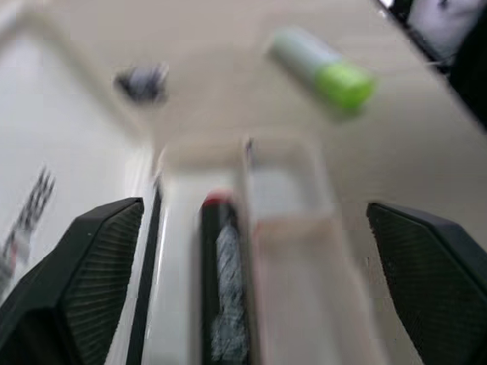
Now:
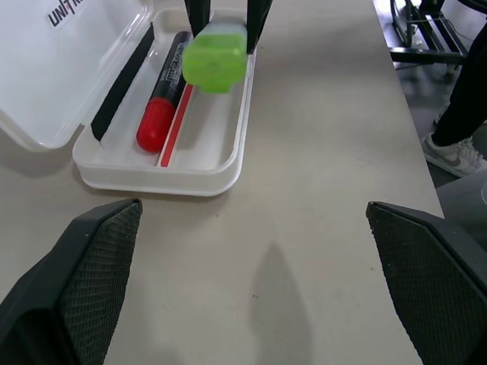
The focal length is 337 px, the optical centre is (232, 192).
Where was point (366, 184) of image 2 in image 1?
out of view
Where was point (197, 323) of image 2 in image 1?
out of view
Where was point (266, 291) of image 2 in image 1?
out of view
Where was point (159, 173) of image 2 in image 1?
out of view
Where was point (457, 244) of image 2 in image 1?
on the gripper
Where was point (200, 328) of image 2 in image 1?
out of view
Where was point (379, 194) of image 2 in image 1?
out of view
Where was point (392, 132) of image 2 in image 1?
out of view
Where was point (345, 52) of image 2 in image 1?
[450, 179]
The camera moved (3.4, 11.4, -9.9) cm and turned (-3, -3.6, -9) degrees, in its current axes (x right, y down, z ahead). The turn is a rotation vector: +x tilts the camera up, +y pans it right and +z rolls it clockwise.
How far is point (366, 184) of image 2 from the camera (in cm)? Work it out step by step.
In image 1: out of view, so can't triangulate
Depth by eye ≈ 17.1 cm
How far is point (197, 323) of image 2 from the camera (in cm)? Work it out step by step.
In image 1: out of view, so can't triangulate
Depth by eye ≈ 12.6 cm
